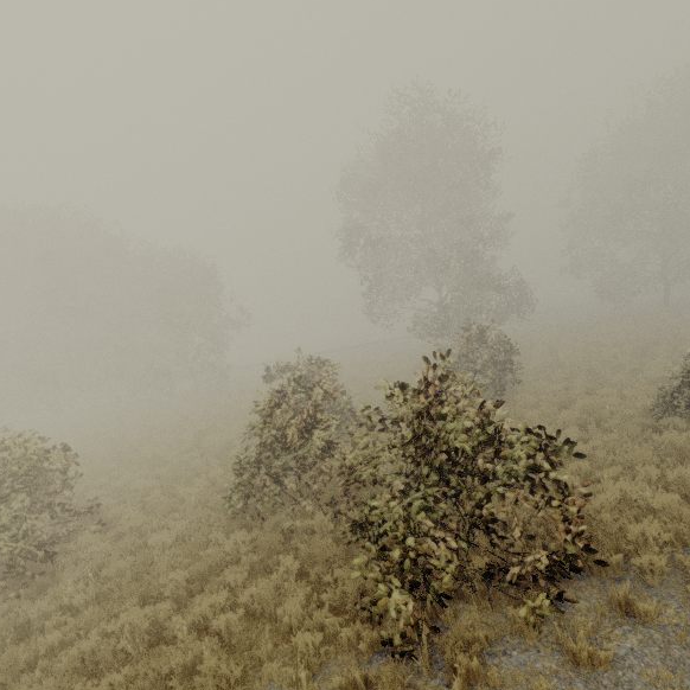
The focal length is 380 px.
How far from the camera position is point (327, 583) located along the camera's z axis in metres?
6.92

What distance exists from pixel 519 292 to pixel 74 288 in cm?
3228

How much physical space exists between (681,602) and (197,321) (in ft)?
96.4

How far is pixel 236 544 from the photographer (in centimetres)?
800

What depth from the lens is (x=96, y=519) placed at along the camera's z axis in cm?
1086

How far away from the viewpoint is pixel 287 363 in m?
13.5

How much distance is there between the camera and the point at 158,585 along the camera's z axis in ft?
24.2

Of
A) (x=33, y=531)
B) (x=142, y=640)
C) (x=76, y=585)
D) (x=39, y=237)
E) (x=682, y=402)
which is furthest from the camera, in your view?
(x=39, y=237)

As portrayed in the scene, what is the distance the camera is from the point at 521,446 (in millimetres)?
5219

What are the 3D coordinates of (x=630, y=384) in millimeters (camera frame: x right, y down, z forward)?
(11191, 1575, 14710)

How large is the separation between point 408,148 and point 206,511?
22248 millimetres

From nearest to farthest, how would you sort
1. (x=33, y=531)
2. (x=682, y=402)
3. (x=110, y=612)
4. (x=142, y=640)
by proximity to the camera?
(x=142, y=640) → (x=110, y=612) → (x=33, y=531) → (x=682, y=402)

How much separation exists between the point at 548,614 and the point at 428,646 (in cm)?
178

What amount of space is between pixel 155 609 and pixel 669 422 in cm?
1309

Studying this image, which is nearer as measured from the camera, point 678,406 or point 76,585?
point 76,585

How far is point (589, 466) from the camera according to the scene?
843cm

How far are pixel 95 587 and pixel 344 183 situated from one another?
2823 centimetres

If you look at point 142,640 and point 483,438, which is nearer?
point 483,438

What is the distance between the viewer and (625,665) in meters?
4.37

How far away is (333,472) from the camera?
853 centimetres

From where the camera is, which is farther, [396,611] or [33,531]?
[33,531]
